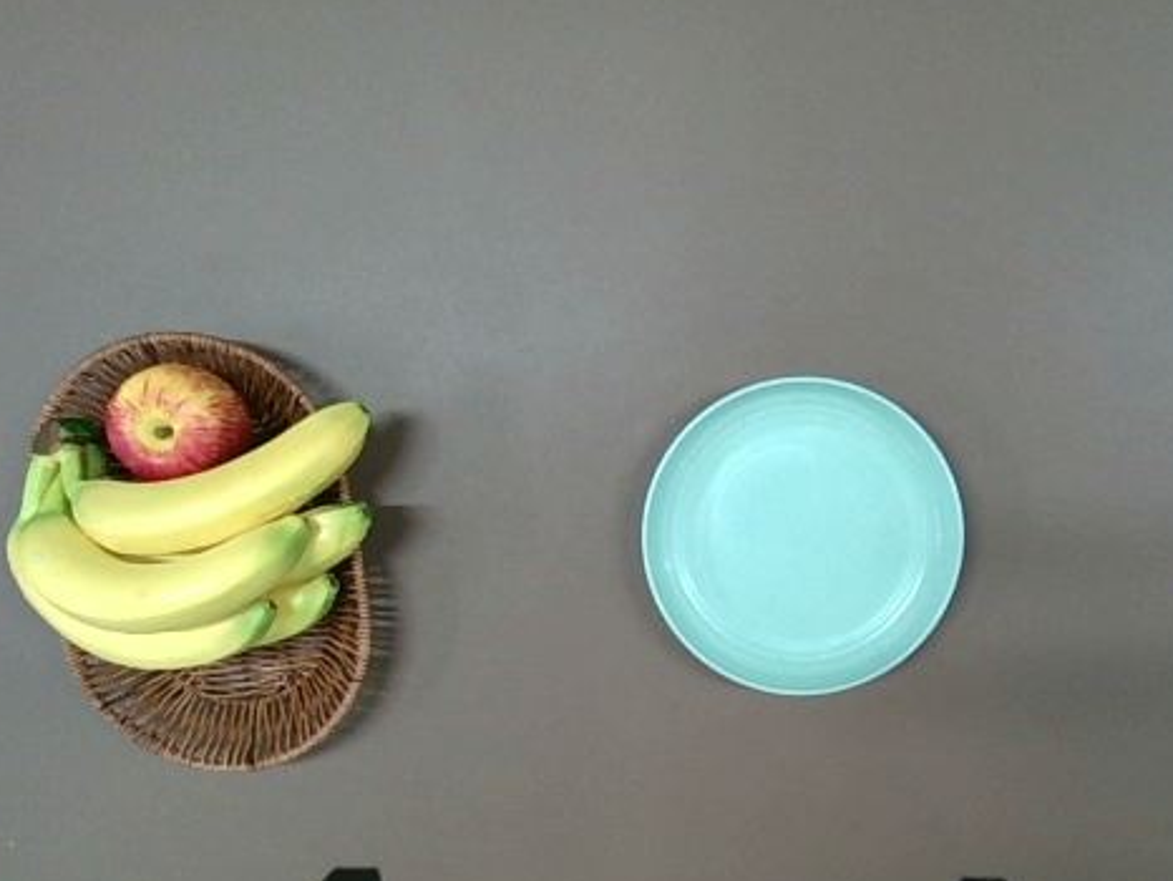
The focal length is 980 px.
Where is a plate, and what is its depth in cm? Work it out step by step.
Location: (801, 522)
Edge pixels: (643, 536), (962, 536)
Span in the image = 962 - 643 = 319 px
True span ≈ 19.9 cm
Distance from the camera = focal length · true span / span in the image = 980 · 19.9 / 319 = 61.1 cm
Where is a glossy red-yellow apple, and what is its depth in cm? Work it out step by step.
Location: (174, 421)
Edge pixels: (162, 366), (189, 471)
Span in the image = √((189 - 162)² + (471 - 366)²) = 108 px
True span ≈ 6.2 cm
Distance from the camera = focal length · true span / span in the image = 980 · 6.2 / 108 = 56.3 cm
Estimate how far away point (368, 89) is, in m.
0.59
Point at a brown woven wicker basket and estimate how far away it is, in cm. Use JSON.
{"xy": [263, 706], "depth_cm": 64.9}
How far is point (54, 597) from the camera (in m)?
0.55
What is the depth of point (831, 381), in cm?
58.8
